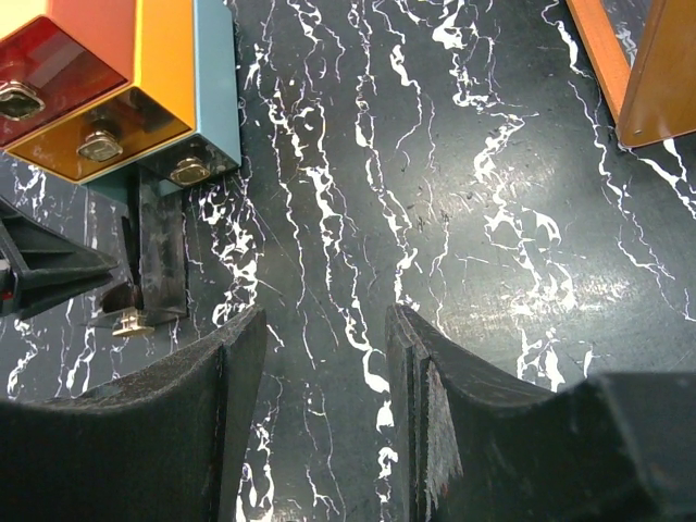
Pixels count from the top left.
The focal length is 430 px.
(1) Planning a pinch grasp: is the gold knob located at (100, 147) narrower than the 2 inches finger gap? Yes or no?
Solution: yes
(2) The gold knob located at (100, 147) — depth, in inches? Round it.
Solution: About 15 inches from the camera.
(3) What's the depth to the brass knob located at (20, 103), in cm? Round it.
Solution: It's 33 centimeters away.
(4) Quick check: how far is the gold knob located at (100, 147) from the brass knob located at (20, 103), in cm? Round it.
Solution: Around 6 centimeters, point to point.
